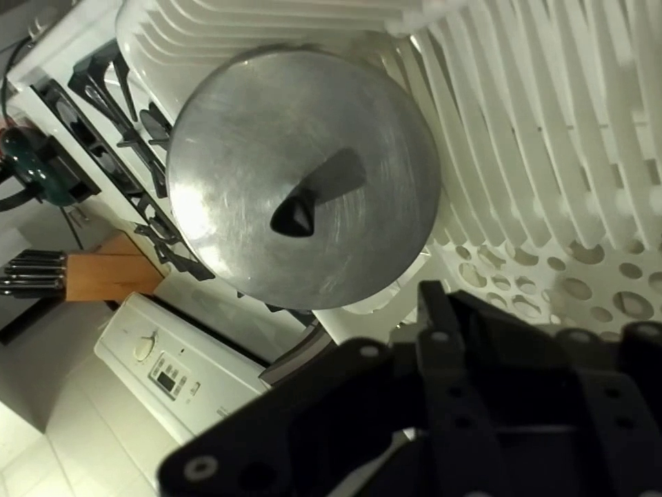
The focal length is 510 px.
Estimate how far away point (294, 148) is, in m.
0.270
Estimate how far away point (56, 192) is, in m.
1.124
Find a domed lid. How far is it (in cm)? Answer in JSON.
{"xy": [305, 180], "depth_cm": 27.7}
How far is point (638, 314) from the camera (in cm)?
28.7
